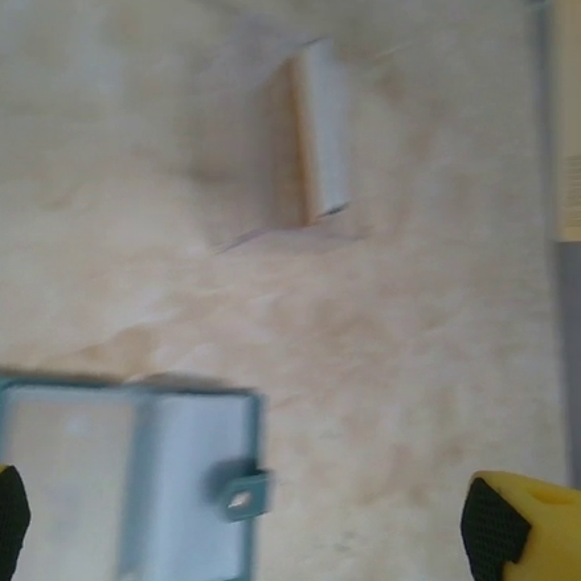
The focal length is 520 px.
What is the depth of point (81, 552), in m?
0.221
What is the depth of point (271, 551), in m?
0.304
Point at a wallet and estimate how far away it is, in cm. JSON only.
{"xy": [130, 499], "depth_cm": 23.9}
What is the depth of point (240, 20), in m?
0.321
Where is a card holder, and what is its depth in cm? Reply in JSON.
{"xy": [307, 146], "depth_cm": 25.3}
